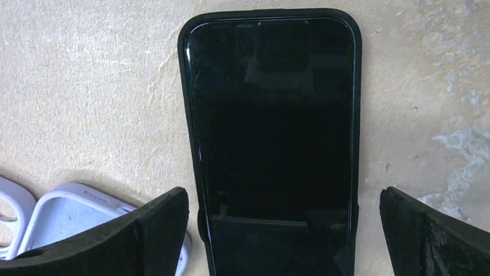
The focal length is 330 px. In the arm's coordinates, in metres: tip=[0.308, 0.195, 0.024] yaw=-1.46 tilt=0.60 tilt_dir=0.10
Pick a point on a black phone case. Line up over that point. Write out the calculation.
Black phone case: at (267, 14)
Going straight down, the gripper lands at: (284, 190)
Offset right in the picture ≈ -0.006 m
Offset up in the picture ≈ 0.075 m
Picture right, in the arm's axes = (cos(yaw), sin(yaw)) = (cos(-1.46), sin(-1.46)) = (0.111, -0.994)
Picture up, in the arm's axes = (-sin(yaw), cos(yaw)) = (0.994, 0.111)
Move = offset right × picture right + offset up × picture up = -0.006 × (0.111, -0.994) + 0.075 × (0.994, 0.111) = (0.074, 0.014) m
New position = tip + move = (0.308, 0.195) + (0.074, 0.014) = (0.382, 0.209) m
Length of the move = √(0.074² + 0.014²) = 0.075 m
Lined up before the move (within 0.02 m)? 0.075 ≥ 0.02, so no
